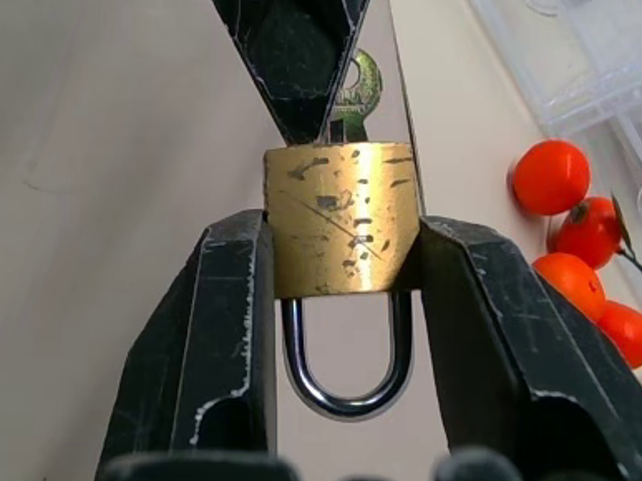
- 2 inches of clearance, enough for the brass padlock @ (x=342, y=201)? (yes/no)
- Yes.
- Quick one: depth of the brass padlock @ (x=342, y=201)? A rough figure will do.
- 4 inches.
